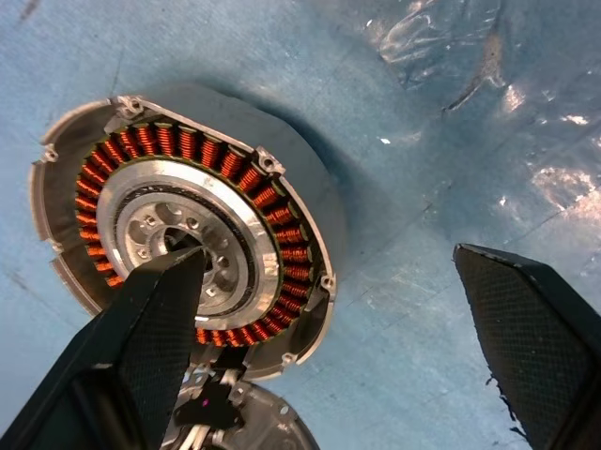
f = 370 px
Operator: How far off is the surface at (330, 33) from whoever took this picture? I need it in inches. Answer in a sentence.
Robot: The distance from the camera to the surface at (330, 33) is 3.8in.
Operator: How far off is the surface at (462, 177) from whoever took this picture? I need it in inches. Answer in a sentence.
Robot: The distance from the camera to the surface at (462, 177) is 4.2in.
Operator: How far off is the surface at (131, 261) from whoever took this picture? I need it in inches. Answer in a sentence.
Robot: The distance from the camera to the surface at (131, 261) is 4.7in.
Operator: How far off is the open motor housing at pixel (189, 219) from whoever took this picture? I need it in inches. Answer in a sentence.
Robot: The distance from the camera to the open motor housing at pixel (189, 219) is 4.1in.
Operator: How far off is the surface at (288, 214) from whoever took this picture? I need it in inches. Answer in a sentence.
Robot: The distance from the camera to the surface at (288, 214) is 3.8in.
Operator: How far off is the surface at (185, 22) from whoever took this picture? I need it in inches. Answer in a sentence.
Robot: The distance from the camera to the surface at (185, 22) is 4.2in.
